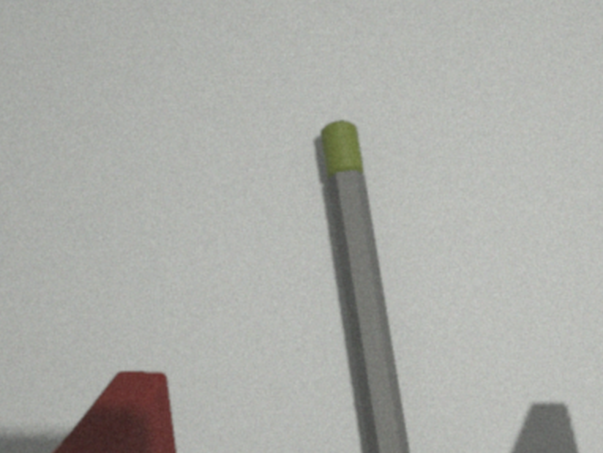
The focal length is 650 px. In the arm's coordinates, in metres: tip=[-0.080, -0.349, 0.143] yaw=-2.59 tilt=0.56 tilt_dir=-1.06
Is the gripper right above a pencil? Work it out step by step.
Pencil: pixel (379, 393)
Spot straight below the gripper: (410, 420)
Gap right in the image ~ -0.008 m
Gap up in the image ~ 0.006 m
Image right, in the arm's axes = (cos(yaw), sin(yaw)) = (cos(-2.59), sin(-2.59)) = (-0.852, -0.524)
Image up, in the arm's axes = (-sin(yaw), cos(yaw)) = (0.524, -0.852)
Move = gap right * image right + gap up * image up = -0.008 * (-0.852, -0.524) + 0.006 * (0.524, -0.852) = (0.010, -0.001) m
New position = tip + move = (-0.080, -0.349) + (0.010, -0.001) = (-0.070, -0.350) m
Distance to move = sqrt(0.010**2 + (-0.001)**2) = 0.010 m
Lined up (within 0.02 m)? 0.010 < 0.02, so yes
